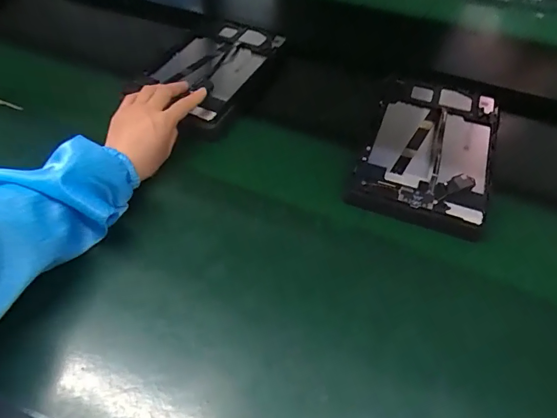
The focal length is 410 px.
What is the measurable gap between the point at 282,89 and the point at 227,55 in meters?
0.10

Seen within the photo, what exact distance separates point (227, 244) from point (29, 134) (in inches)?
16.95

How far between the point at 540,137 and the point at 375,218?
0.35m

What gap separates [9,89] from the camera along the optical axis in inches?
33.30

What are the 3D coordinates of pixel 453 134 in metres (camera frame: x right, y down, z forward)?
(0.216, -0.091, 0.500)

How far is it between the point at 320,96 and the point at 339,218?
30.8cm

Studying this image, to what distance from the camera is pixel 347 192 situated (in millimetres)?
455

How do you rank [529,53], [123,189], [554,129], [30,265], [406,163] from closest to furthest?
[30,265]
[123,189]
[406,163]
[554,129]
[529,53]

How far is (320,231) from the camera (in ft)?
1.44

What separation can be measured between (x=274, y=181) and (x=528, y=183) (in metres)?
0.44

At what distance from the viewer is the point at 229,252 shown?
0.41 m

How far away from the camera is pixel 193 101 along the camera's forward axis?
0.51 meters

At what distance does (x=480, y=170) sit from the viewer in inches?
18.21

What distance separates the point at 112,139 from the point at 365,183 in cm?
30.1

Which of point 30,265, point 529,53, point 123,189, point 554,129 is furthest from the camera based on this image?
point 529,53

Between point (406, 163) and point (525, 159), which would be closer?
point (406, 163)

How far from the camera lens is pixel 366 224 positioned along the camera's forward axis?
0.45 metres

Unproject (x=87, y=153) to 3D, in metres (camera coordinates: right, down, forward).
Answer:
(-0.187, -0.054, 0.398)

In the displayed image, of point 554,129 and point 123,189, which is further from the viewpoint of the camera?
point 554,129

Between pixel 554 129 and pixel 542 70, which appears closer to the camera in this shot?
pixel 554 129

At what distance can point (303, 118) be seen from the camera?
688 millimetres

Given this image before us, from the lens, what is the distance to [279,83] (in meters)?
0.64

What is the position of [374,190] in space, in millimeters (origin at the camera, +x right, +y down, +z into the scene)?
(105, -20, 445)
